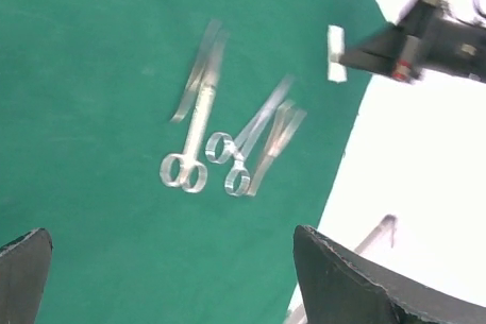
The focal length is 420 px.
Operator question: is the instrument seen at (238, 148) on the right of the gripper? yes
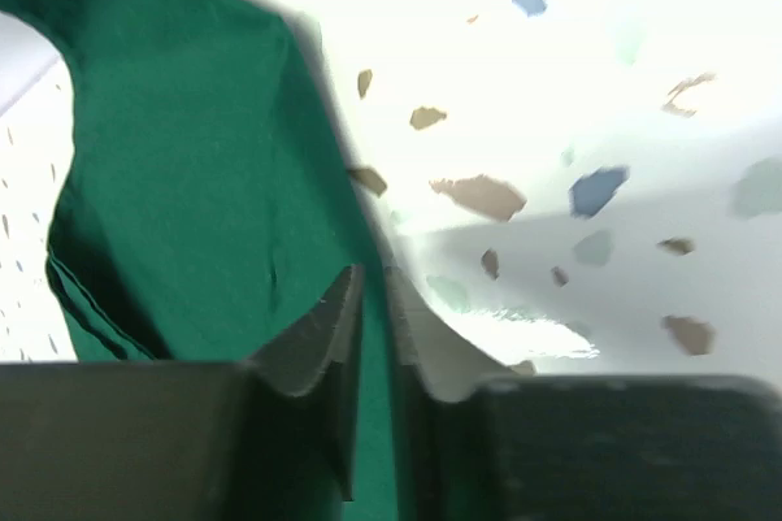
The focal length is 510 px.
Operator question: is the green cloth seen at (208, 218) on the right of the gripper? no
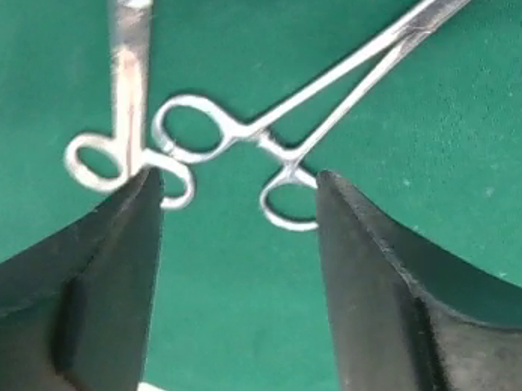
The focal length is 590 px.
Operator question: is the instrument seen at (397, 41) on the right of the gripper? yes
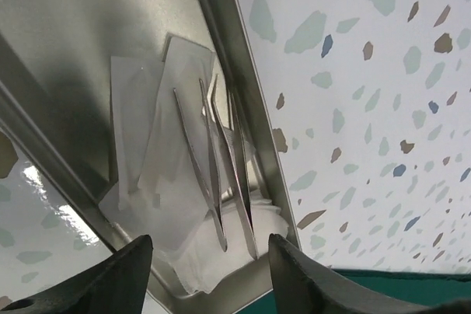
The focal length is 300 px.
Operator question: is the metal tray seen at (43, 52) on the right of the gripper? no
